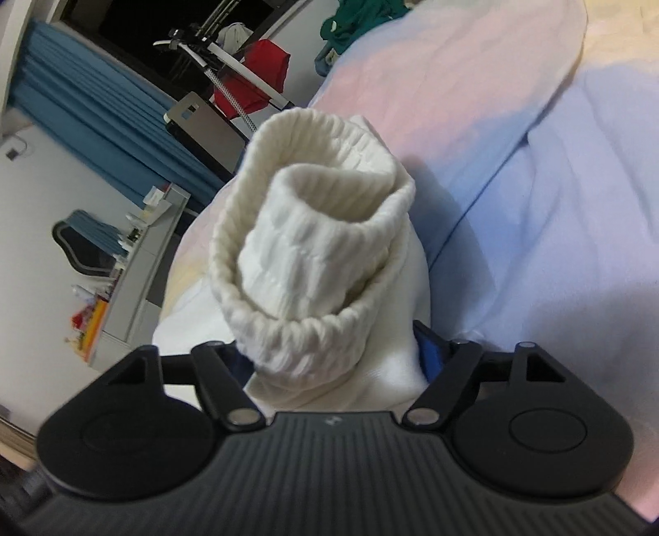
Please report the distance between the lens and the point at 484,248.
6.7 in
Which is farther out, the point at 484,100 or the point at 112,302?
The point at 112,302
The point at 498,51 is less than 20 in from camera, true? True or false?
True
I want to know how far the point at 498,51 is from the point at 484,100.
3.5 in
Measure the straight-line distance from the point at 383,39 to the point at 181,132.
32.5 in
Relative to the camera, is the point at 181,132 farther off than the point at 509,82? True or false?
True
